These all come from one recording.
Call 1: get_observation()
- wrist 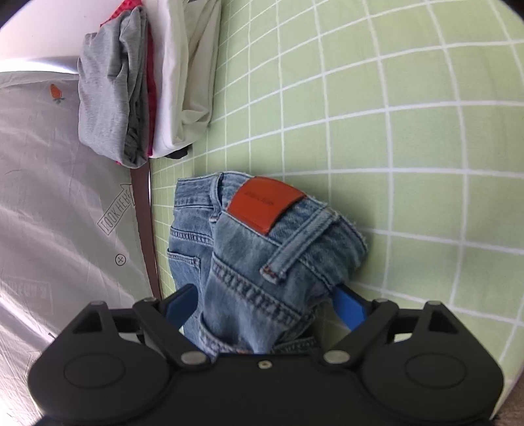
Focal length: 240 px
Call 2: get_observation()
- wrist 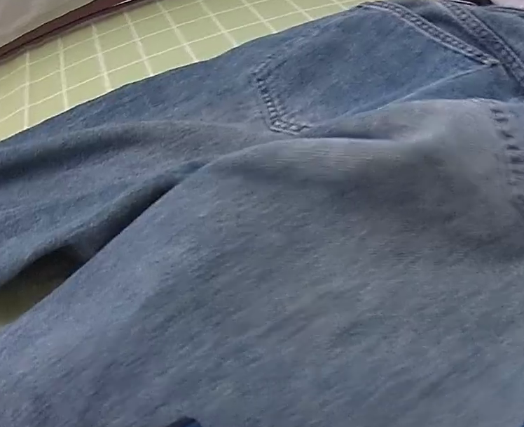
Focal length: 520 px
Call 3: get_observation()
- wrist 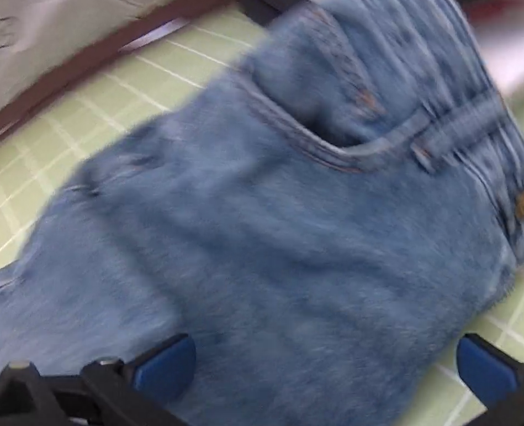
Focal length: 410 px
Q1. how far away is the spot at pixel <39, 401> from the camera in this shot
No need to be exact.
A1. Roughly 7 centimetres from the viewpoint.

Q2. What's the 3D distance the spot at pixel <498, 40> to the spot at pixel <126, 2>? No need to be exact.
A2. Around 33 centimetres.

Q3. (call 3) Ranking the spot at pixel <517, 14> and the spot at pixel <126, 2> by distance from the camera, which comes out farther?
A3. I'd go with the spot at pixel <126, 2>.

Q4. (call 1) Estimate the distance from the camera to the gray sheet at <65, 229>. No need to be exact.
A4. Maybe 39 centimetres.

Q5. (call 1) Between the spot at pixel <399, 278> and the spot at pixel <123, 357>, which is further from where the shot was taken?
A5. The spot at pixel <399, 278> sits farther back.

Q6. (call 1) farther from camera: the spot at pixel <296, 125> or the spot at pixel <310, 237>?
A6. That would be the spot at pixel <296, 125>.

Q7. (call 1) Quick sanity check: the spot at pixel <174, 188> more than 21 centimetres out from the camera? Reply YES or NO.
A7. YES

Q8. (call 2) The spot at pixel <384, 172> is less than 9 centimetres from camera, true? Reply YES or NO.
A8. NO

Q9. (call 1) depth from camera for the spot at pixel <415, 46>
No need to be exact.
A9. 8 centimetres or so.

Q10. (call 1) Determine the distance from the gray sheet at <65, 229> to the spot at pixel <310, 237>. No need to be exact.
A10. About 54 centimetres apart.

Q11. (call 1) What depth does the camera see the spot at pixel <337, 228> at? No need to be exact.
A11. The depth is 11 centimetres.

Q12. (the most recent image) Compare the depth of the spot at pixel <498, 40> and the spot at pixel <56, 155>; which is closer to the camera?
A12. The spot at pixel <498, 40> is the nearer one.

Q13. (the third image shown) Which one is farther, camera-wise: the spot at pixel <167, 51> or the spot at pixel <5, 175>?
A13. The more distant is the spot at pixel <167, 51>.

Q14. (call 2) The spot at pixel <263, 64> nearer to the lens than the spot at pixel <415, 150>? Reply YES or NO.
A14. NO

